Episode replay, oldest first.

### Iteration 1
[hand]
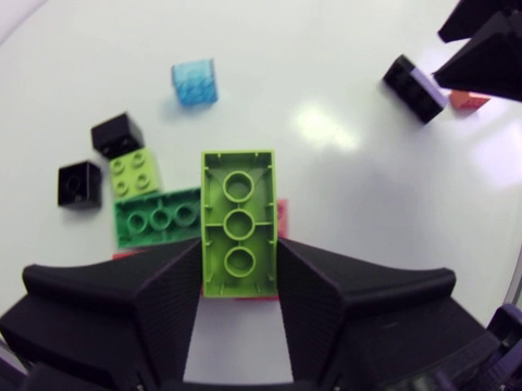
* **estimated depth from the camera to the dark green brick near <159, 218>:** 14.4 cm.
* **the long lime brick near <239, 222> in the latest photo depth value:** 10.7 cm.
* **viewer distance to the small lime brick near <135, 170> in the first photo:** 14.7 cm.

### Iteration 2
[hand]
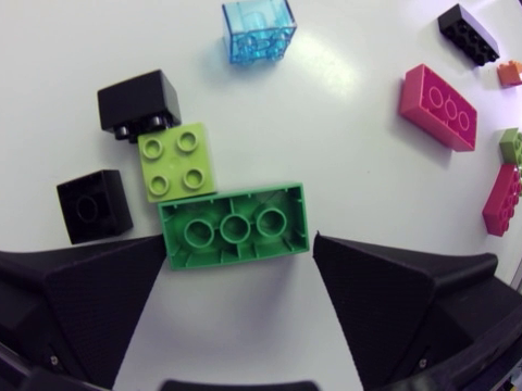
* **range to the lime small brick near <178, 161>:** 10.2 cm.

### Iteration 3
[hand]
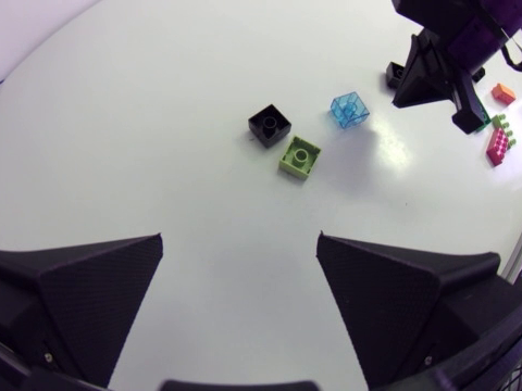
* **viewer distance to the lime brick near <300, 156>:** 24.4 cm.
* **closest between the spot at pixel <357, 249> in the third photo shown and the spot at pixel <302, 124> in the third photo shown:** The spot at pixel <357, 249> in the third photo shown.
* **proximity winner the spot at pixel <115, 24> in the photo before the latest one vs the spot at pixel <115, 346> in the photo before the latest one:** The spot at pixel <115, 346> in the photo before the latest one.

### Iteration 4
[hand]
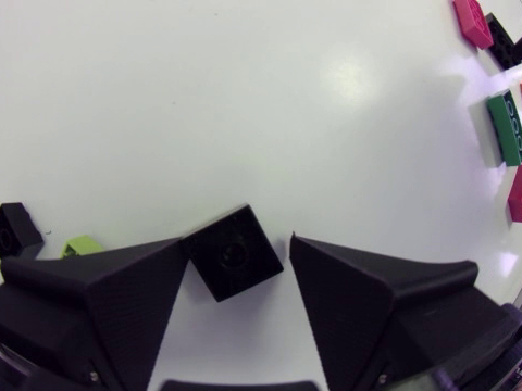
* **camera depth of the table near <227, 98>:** 11.6 cm.

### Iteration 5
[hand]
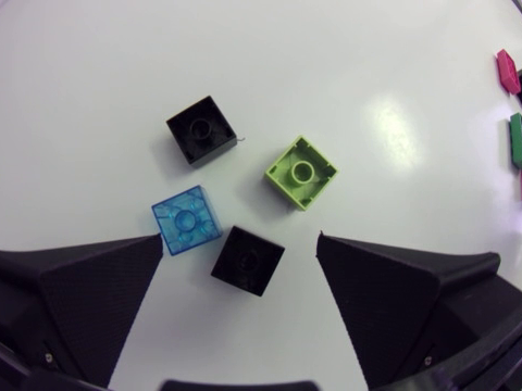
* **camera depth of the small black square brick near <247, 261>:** 13.6 cm.
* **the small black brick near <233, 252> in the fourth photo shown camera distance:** 10.6 cm.
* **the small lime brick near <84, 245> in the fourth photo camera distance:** 9.5 cm.
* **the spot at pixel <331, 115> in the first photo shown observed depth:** 18.8 cm.
